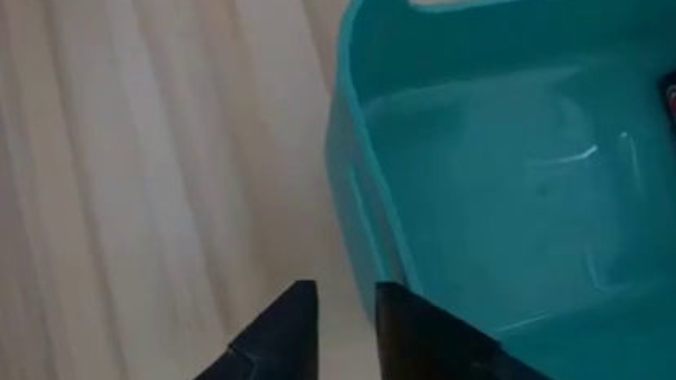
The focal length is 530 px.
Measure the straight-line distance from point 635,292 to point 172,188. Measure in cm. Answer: The actual distance between point 635,292 and point 172,188 is close to 15.6 cm.
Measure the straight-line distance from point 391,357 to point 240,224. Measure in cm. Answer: The actual distance between point 391,357 and point 240,224 is close to 10.2 cm.
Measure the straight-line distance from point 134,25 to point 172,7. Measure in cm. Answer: The actual distance between point 134,25 and point 172,7 is close to 1.5 cm.
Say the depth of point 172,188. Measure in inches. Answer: In camera coordinates, point 172,188 has a depth of 7.1 in.
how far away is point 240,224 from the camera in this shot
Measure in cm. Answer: In this image, the depth of point 240,224 is roughly 18.0 cm.
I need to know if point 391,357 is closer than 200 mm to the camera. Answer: Yes
